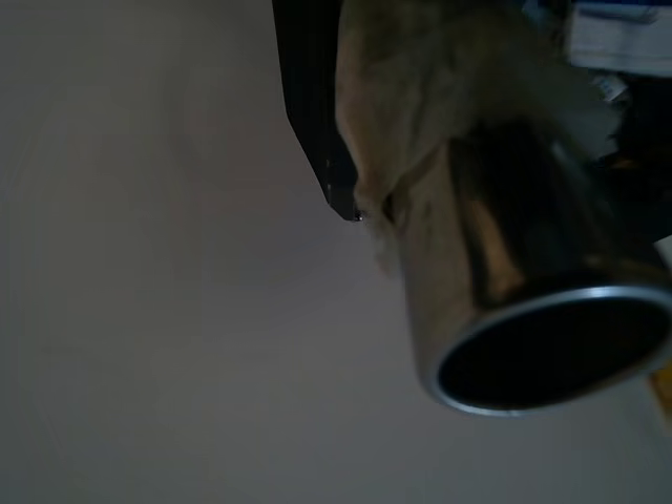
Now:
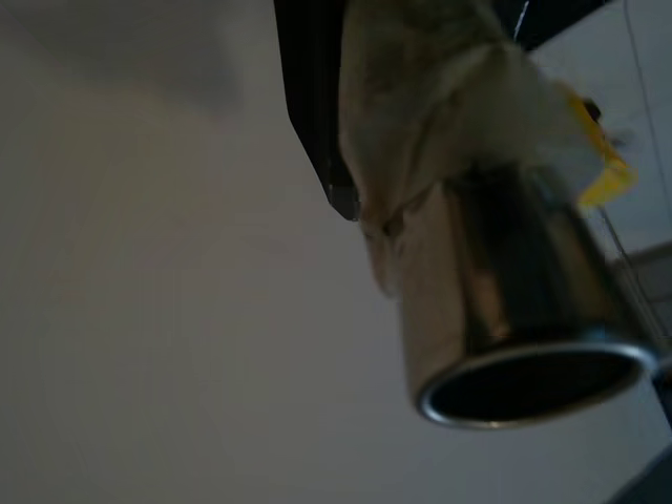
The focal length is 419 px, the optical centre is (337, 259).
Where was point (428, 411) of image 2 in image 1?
on the gripper
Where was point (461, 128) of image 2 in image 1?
on the gripper
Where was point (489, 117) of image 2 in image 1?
on the gripper
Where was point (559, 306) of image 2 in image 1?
on the gripper
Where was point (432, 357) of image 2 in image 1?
on the gripper
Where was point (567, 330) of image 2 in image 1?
on the gripper
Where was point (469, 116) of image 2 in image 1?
on the gripper
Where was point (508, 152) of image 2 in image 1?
on the gripper
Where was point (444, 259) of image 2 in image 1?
on the gripper
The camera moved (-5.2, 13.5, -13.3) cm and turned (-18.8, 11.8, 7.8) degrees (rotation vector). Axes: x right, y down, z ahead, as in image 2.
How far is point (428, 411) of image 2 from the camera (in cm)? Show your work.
In image 1: it moves with the camera, so can't triangulate
Depth ≈ 6.2 cm
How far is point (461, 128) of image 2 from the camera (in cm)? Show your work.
In image 1: it moves with the camera, so can't triangulate
Depth ≈ 6.1 cm
